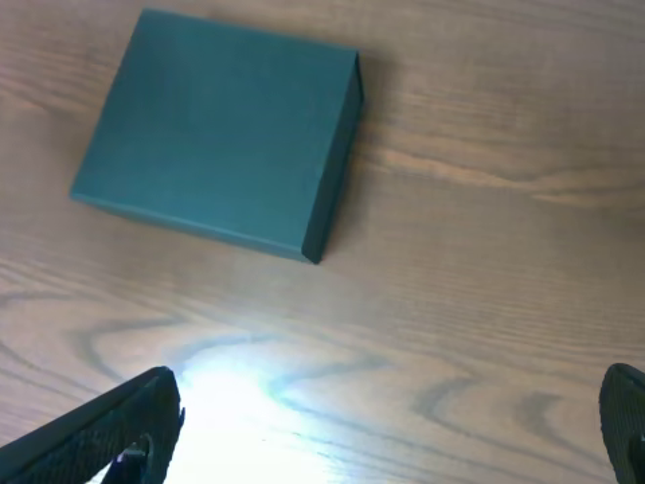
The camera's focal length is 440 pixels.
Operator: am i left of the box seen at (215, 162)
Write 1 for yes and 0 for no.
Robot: 0
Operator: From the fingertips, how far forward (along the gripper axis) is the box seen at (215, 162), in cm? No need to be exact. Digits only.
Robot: 28
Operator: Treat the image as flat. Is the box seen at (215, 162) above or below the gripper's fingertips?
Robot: above
